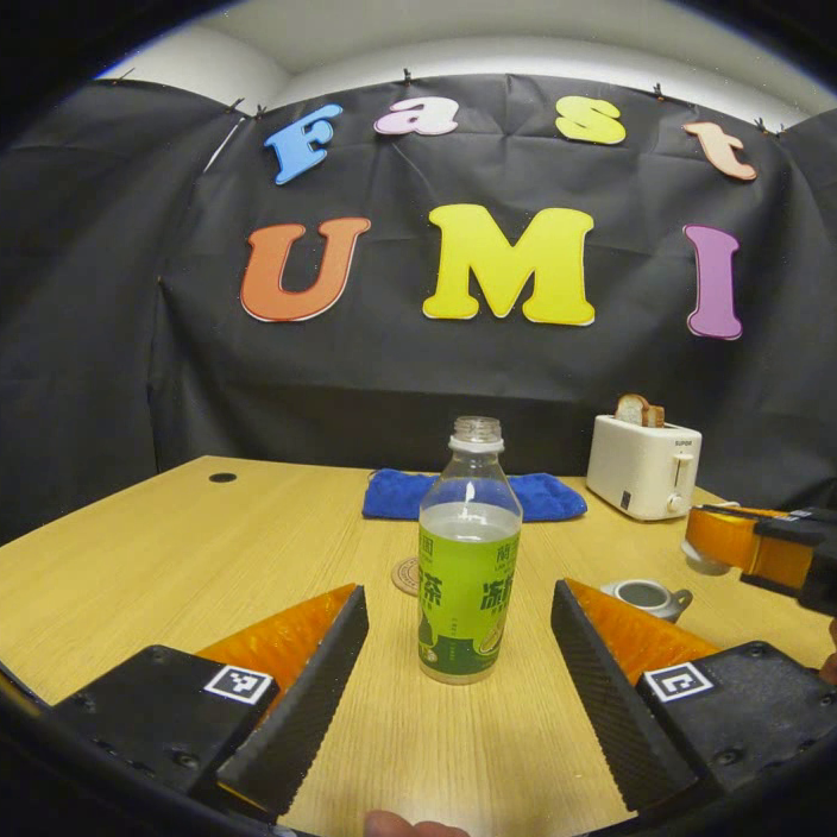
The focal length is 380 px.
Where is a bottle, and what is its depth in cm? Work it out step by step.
Position in the image: (467, 572)
Opposite edges: (418, 542), (516, 557)
Size in the image = √((516 − 418)² + (557 − 542)²) = 99 px
Real size ≈ 4.9 cm
Depth = focal length × real size ÷ size in the image = 380 × 4.9 ÷ 99 = 18.8 cm
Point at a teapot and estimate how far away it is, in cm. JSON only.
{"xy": [644, 597], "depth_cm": 21.7}
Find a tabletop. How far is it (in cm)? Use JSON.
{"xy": [196, 558], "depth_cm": 31.4}
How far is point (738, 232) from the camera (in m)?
0.607
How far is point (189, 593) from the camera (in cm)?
25.3
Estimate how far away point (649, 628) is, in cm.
9.8
